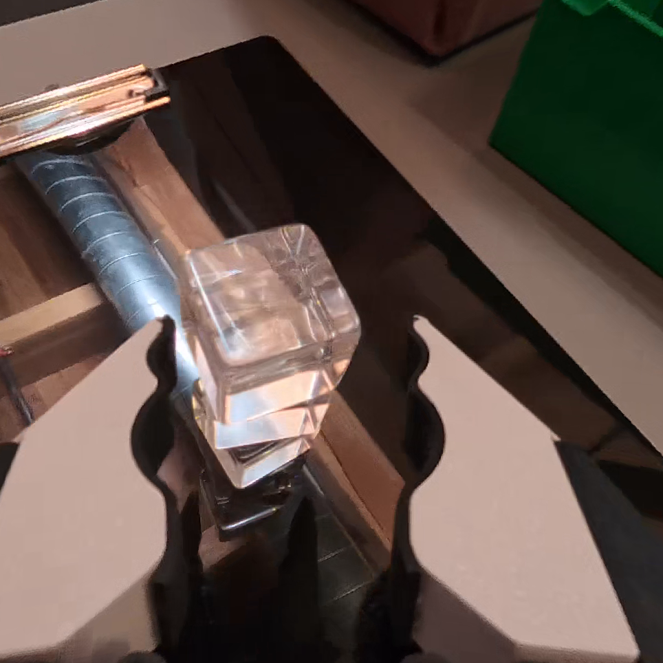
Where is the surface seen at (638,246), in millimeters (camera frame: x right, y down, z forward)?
(169, -45, 326)

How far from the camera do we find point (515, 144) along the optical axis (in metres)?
0.34

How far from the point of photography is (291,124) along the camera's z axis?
13.34 inches

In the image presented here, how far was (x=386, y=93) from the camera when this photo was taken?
370mm

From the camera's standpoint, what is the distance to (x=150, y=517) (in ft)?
0.24

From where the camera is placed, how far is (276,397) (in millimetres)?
135

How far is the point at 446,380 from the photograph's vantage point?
0.352 ft

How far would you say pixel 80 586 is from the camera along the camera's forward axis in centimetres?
6.4

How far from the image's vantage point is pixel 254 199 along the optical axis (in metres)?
0.30

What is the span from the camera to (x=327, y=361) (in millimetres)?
131

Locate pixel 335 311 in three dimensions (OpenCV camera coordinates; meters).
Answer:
(0.000, -0.004, 0.129)
